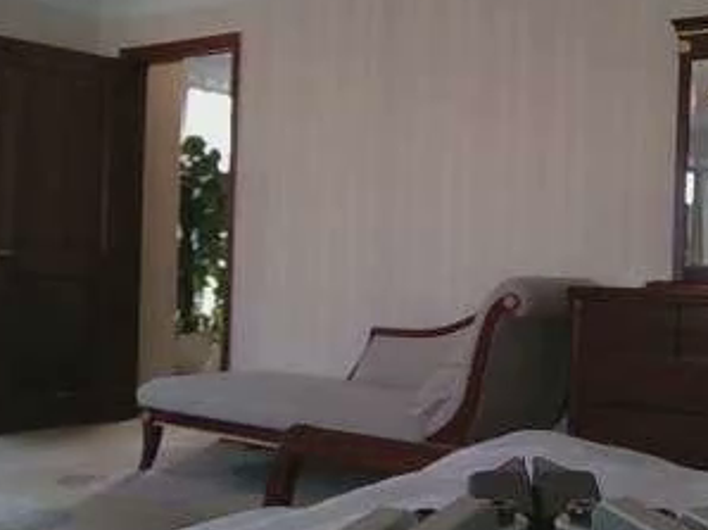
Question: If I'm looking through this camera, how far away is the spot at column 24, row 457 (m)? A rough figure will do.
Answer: Around 4.22 meters

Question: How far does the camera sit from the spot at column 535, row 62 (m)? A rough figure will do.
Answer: Around 3.67 meters

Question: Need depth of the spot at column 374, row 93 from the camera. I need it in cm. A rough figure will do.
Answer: Around 417 centimeters

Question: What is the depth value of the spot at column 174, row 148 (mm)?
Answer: Around 5361 millimeters

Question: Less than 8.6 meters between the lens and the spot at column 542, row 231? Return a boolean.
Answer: True

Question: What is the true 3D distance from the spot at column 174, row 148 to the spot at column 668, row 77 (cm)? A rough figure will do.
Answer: Around 295 centimeters

